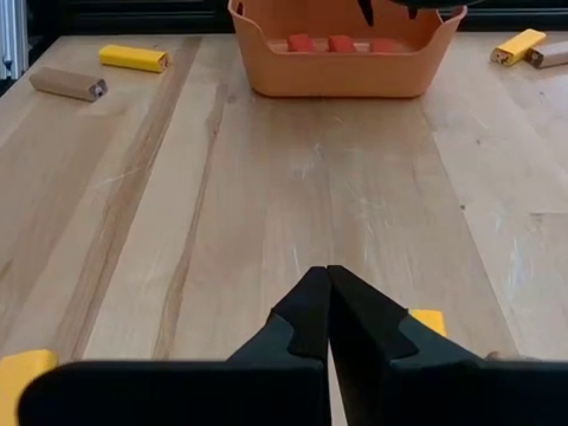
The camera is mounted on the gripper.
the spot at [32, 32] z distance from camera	467 mm.
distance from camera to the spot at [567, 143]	316 mm.
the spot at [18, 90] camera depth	399 mm.
